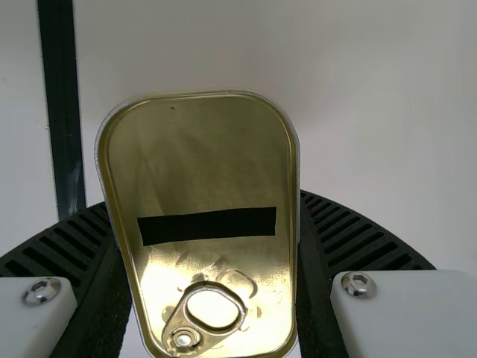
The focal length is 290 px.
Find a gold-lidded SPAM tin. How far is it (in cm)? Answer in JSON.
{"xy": [209, 171], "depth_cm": 8.5}
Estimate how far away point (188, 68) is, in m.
0.166
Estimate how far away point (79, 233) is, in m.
0.088
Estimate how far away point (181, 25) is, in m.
0.160
